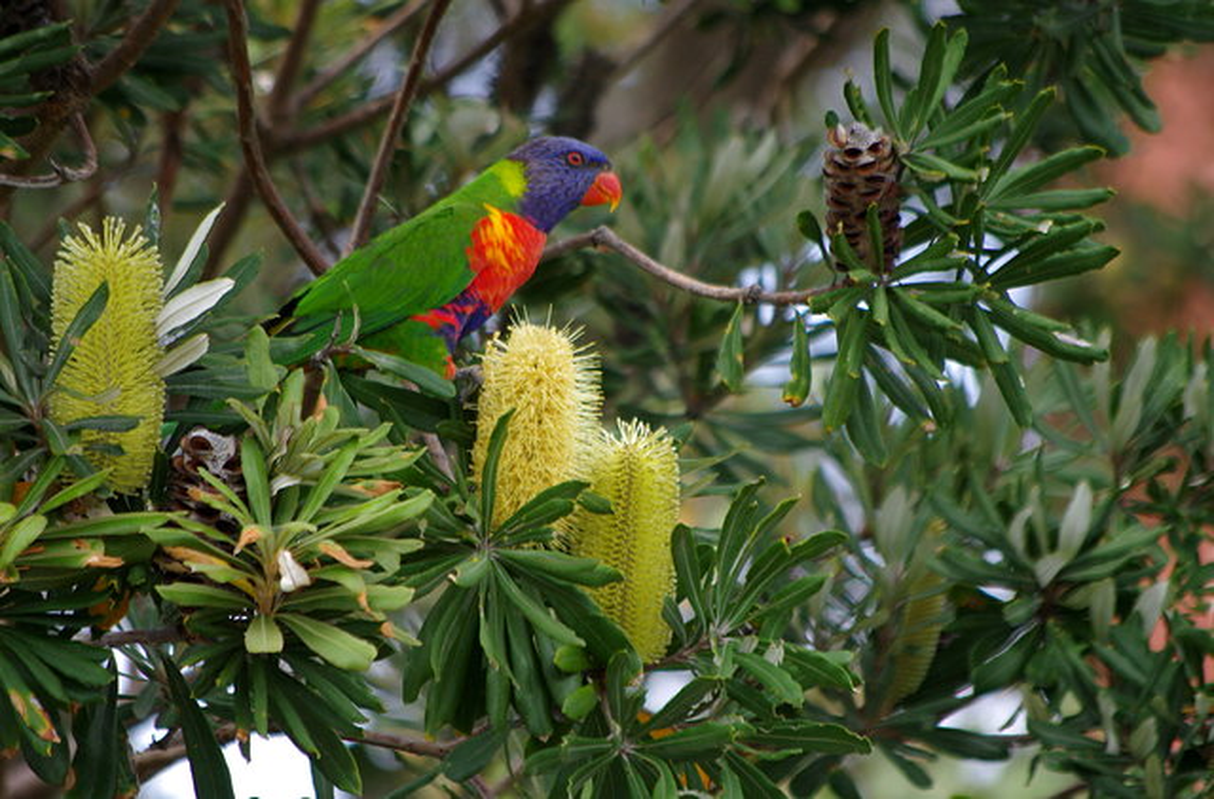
(1) How far away does the yellow banksia flower spike @ <110, 346> sit from the point where this was shot in millimetres?
Solution: 840 mm
(2) Which is the more distant of the brown banksia cone @ <862, 188> and the surface at <378, 295>?
Solution: the surface at <378, 295>
(3) How far is the surface at <99, 585> from where the picture was taken in millimetres?
Solution: 843 mm
(4) Is the separation between the surface at <329, 585> and the camera under 2000 mm? Write 1 for yes and 0 for no.
Solution: 1
(5) Camera distance of the surface at <368, 543> in millimetres?
Solution: 818 mm
(6) Determine the distance from the brown banksia cone @ <862, 188> to the yellow banksia flower spike @ <110, 346>. Report lengths in millimetres.
Solution: 351 mm
